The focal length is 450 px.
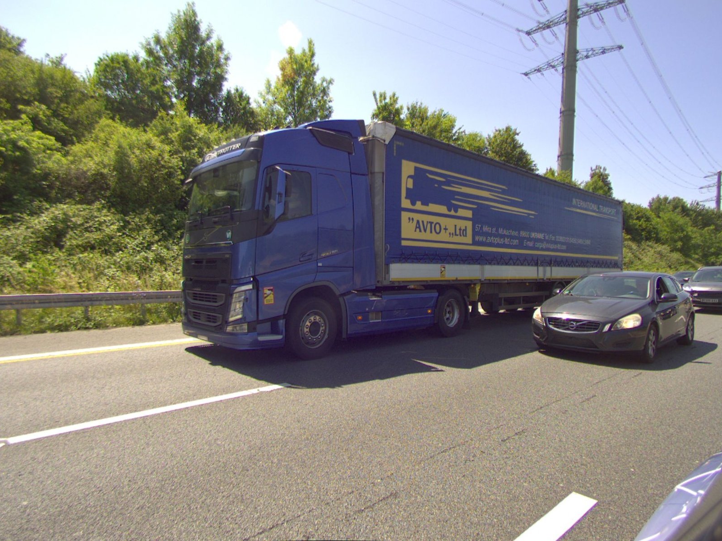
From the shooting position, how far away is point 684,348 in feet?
28.9

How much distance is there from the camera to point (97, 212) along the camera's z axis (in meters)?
14.6

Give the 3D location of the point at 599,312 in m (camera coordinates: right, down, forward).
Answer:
(3.78, 0.65, 7.42)

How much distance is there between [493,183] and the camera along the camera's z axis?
10872 millimetres

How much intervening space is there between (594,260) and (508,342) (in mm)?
8224

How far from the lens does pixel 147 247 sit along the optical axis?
592 inches

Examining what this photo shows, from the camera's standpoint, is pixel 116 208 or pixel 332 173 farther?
pixel 116 208

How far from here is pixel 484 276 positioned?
10.5m

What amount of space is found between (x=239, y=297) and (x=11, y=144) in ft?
43.5

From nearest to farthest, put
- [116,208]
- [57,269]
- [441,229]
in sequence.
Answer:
[441,229] → [57,269] → [116,208]

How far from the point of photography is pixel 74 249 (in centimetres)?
1306

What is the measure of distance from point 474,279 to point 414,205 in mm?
2572

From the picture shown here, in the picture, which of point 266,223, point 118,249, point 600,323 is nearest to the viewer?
point 266,223

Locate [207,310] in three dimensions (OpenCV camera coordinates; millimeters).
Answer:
(-2698, 677, 7703)

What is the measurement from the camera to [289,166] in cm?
685

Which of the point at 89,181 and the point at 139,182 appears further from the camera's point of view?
the point at 139,182

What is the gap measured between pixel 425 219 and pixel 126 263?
32.6 ft

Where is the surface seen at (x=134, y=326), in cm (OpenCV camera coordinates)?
(-544, 129, 1041)

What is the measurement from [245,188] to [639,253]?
200 ft

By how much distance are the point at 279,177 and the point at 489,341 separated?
5.11 metres

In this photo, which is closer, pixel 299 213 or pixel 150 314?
pixel 299 213

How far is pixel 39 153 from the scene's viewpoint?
15187 millimetres

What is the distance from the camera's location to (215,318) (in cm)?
730
